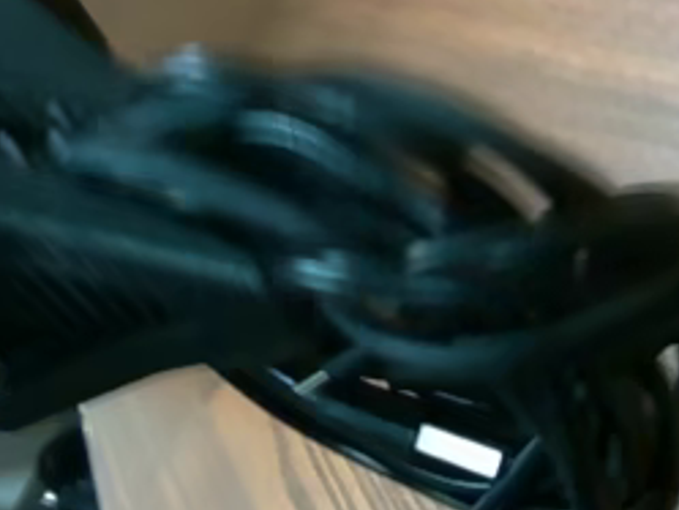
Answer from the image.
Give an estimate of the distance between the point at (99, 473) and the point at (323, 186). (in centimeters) 67.9 centimeters
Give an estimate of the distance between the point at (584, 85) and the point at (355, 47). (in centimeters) 26.1 centimeters
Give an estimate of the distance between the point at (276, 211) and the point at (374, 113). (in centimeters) 1.4 centimeters
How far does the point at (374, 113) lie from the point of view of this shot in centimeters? 8.7 centimeters
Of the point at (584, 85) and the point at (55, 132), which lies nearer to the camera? The point at (55, 132)
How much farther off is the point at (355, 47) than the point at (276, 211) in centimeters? 52.4 centimeters
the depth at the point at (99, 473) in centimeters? 71.4 centimeters
